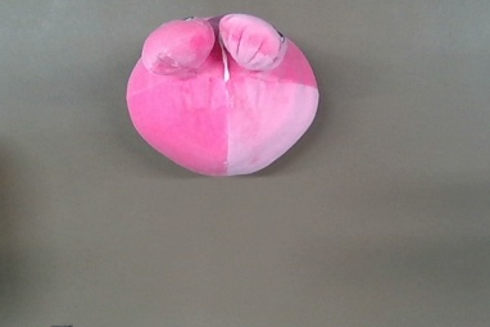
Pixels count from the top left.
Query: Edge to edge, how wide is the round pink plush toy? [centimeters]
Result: about 18.4 cm
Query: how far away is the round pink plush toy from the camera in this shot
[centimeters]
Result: about 41.6 cm
